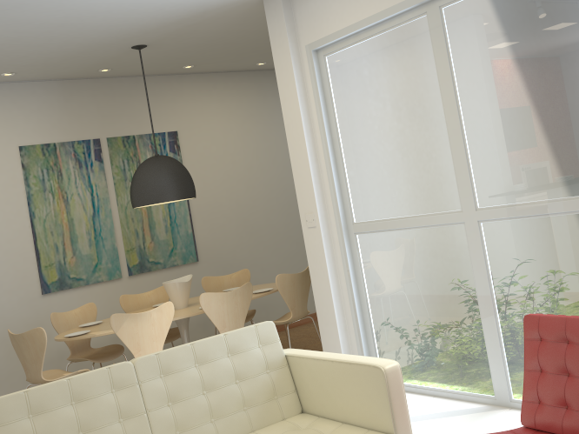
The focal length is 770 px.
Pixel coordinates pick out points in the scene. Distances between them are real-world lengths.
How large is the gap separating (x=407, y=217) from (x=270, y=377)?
1857 mm

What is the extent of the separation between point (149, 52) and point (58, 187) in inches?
67.5

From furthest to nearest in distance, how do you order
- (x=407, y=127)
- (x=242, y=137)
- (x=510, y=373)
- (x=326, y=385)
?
(x=242, y=137), (x=407, y=127), (x=510, y=373), (x=326, y=385)

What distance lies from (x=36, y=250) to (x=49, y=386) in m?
4.71

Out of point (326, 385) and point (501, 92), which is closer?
point (326, 385)

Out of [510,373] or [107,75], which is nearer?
[510,373]

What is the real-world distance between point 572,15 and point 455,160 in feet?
4.08

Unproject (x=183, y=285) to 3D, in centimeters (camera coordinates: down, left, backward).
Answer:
(62, 97, -721)

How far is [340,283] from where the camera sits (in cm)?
609

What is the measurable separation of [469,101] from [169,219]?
4757 millimetres

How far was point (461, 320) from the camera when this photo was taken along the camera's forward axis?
5129mm

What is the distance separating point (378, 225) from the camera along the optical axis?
5.67m

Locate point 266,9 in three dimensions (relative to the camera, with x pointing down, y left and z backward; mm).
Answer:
(-1691, 189, -6193)

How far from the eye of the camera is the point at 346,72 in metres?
5.72

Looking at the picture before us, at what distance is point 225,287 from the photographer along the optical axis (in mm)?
8230

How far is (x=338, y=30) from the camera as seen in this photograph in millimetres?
5613

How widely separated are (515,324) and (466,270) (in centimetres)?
48

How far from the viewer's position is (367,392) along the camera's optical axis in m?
3.55

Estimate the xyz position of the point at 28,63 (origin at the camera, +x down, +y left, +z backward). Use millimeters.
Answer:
(-1430, 2412, -7246)

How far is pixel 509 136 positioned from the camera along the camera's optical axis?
178 inches

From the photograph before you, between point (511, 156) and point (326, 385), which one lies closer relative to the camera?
point (326, 385)

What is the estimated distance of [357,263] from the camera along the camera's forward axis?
19.5ft

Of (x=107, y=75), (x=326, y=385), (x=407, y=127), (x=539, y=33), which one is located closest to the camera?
(x=326, y=385)
